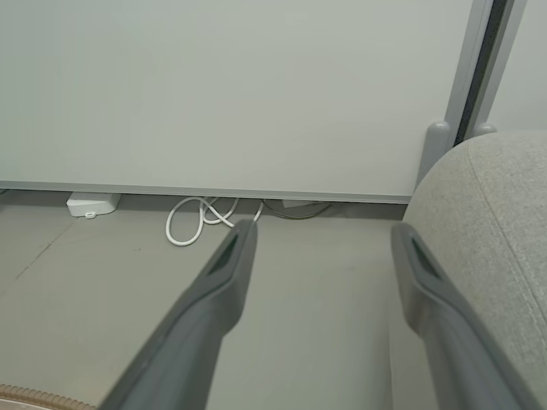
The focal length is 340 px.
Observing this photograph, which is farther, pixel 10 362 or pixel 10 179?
pixel 10 179

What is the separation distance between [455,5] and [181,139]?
0.505 meters

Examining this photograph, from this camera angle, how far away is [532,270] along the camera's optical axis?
0.166 m

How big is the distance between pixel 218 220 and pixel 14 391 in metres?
0.464

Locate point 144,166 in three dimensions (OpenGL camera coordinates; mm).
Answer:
(-252, 75, -717)

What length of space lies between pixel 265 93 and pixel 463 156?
0.372 metres

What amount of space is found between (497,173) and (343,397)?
35.9 cm

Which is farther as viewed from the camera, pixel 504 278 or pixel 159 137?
pixel 159 137

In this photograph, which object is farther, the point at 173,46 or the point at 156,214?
the point at 156,214

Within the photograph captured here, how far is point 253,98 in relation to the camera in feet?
1.944

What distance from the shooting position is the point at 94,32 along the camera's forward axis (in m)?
0.572

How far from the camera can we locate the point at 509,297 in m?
0.166

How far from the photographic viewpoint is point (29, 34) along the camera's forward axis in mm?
591

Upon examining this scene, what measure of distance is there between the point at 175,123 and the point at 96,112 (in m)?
0.143

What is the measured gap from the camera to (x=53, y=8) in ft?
1.839

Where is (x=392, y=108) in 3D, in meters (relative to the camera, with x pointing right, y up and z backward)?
(0.201, 0.165, -0.559)

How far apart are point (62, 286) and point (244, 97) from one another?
1.515 feet

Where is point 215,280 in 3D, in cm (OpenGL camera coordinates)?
(-1.4, -1.8, -8.3)

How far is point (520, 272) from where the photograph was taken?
17.0 cm

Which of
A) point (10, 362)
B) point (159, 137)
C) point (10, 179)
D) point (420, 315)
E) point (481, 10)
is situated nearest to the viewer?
point (420, 315)

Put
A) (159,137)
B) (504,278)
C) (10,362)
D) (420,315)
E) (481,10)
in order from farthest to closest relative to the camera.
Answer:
(159,137), (10,362), (481,10), (504,278), (420,315)

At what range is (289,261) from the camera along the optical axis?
2.140ft

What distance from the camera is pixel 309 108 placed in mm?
585
